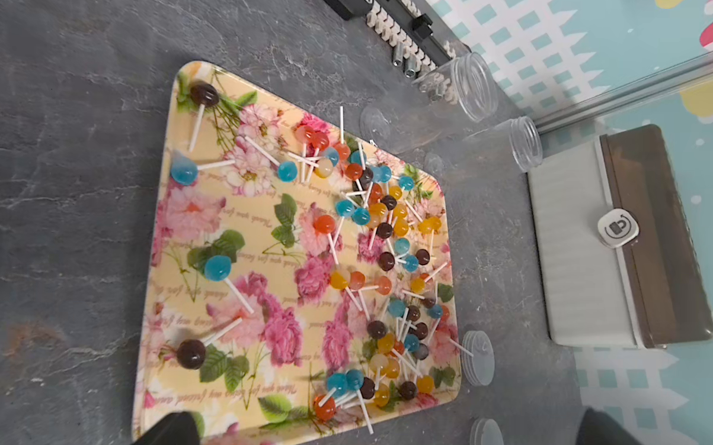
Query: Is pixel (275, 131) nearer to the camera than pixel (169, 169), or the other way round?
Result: Pixel (169, 169).
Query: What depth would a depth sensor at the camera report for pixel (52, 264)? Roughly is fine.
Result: Approx. 19cm.
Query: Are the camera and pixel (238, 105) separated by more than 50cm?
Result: Nope.
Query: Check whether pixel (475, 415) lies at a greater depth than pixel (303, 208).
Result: Yep.
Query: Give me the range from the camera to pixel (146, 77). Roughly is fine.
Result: Approx. 23cm.
